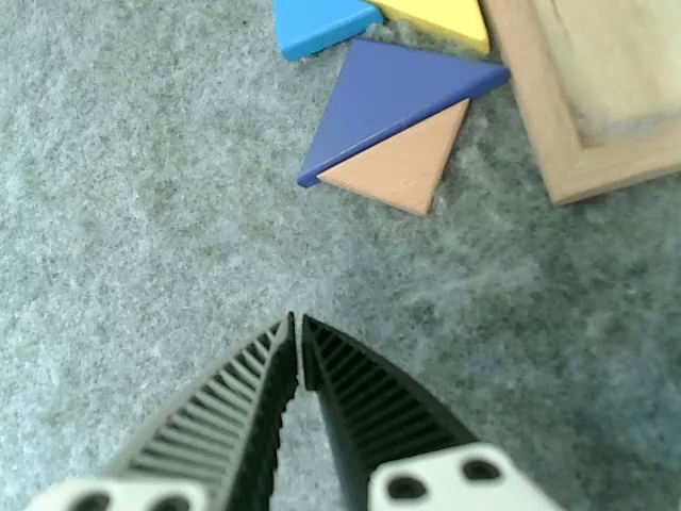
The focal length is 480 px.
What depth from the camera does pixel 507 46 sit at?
12.9cm

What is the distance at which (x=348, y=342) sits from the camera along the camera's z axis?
0.366 feet

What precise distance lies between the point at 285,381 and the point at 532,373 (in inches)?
2.56

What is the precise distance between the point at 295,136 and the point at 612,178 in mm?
94

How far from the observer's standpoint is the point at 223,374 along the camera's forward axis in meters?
0.10

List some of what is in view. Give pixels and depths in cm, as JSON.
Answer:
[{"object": "tan triangle", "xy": [399, 159], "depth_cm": 13.6}, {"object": "purple triangle", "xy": [395, 100], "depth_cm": 13.7}]

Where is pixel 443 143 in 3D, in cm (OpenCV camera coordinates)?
(2.9, -3.2, 13.2)

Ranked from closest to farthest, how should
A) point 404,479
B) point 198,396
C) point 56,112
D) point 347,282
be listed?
point 404,479 → point 198,396 → point 347,282 → point 56,112

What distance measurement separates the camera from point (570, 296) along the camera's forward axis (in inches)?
4.89

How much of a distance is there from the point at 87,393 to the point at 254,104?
0.12 metres

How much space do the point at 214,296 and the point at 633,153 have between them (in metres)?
0.13

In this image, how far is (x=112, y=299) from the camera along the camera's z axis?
0.18 metres

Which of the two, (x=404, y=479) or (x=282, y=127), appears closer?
(x=404, y=479)

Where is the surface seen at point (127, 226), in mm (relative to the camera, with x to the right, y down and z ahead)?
(-80, -12, 184)

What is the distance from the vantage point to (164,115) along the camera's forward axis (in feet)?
0.60

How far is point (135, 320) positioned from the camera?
0.18 meters

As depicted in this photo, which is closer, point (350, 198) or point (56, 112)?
point (350, 198)

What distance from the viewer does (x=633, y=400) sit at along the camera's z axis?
0.12 m
